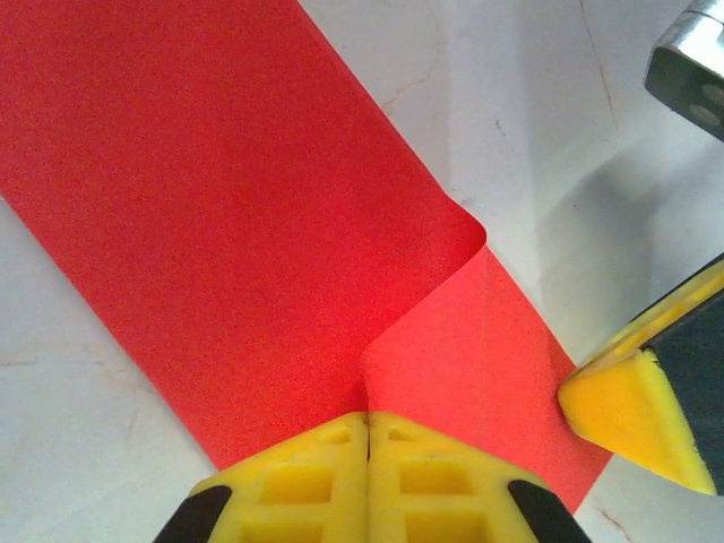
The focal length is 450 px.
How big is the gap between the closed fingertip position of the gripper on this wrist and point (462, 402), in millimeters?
43

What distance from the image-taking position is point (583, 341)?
5.82 inches

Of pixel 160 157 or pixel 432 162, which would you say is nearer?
pixel 160 157

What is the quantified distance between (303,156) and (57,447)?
0.302ft

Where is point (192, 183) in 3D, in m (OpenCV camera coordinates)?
(-0.044, -0.023, 0.116)

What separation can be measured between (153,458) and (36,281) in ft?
0.157

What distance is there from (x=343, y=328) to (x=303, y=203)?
3.7 cm

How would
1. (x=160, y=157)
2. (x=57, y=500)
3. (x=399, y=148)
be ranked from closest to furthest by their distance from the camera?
(x=57, y=500) < (x=160, y=157) < (x=399, y=148)

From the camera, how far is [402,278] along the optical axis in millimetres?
130

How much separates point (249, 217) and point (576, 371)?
0.357 ft

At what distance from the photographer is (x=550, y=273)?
150 mm

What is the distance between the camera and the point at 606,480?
0.138 meters

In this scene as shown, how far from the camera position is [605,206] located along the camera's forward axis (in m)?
0.167

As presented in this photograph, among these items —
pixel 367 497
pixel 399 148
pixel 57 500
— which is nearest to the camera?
pixel 367 497

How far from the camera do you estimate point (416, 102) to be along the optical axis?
0.148 meters

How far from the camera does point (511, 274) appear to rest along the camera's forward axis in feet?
0.474

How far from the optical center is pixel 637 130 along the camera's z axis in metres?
0.185

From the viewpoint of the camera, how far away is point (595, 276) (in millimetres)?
157

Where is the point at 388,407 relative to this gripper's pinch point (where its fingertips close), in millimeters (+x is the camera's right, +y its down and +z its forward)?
(5, 2, 25)

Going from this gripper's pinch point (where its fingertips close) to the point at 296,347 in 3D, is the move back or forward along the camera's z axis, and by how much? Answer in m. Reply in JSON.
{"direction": "forward", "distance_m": 0.022}

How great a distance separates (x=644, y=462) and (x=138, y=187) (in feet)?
0.478

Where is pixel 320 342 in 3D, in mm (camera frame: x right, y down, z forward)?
(-11, 19, 118)

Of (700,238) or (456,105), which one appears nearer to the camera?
(456,105)

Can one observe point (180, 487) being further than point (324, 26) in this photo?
No

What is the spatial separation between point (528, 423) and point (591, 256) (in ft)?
0.215

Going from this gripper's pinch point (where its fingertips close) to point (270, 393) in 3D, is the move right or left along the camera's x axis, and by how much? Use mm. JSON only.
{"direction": "left", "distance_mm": 24}

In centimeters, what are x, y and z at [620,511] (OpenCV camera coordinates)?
(8.0, 7.5, 13.7)
